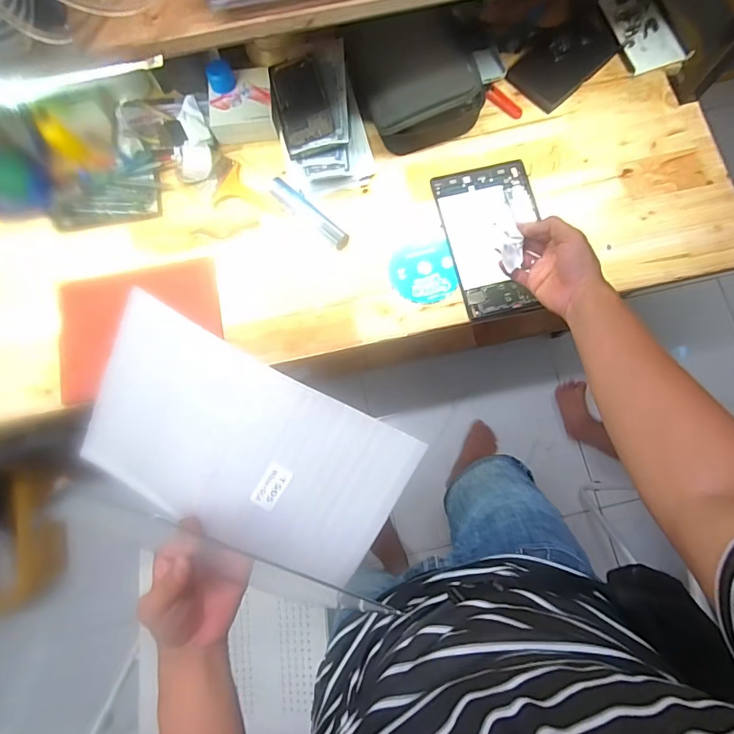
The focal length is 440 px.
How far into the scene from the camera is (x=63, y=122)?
0.69 metres

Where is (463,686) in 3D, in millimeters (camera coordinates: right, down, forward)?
(58, 192, 264)

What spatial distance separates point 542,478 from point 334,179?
1.03m

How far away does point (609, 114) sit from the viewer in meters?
0.72

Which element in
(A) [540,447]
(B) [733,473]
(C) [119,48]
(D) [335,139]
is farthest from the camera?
(A) [540,447]

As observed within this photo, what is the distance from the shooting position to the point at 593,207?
694 mm

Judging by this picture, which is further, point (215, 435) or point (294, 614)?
point (294, 614)

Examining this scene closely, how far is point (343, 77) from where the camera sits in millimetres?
661

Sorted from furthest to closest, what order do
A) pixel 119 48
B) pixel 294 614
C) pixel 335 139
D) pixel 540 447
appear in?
pixel 540 447
pixel 294 614
pixel 335 139
pixel 119 48

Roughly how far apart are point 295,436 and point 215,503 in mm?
93

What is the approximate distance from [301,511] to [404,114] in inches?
22.65

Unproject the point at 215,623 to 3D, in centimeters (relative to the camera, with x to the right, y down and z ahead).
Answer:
(-13.1, 22.2, 38.0)

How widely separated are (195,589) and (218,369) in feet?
0.62

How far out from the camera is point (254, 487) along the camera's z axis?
14.07 inches

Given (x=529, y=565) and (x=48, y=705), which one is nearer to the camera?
(x=529, y=565)

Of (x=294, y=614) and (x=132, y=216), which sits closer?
(x=132, y=216)

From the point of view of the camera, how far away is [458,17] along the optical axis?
67.8cm

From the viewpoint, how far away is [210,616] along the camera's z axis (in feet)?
1.24

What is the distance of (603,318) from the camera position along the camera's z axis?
1.451ft

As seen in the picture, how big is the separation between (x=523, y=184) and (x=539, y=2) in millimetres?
321

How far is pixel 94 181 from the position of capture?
0.68 meters

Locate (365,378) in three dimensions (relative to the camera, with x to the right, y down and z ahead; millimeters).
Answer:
(-4, 32, 1252)

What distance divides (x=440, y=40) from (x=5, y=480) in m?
1.59
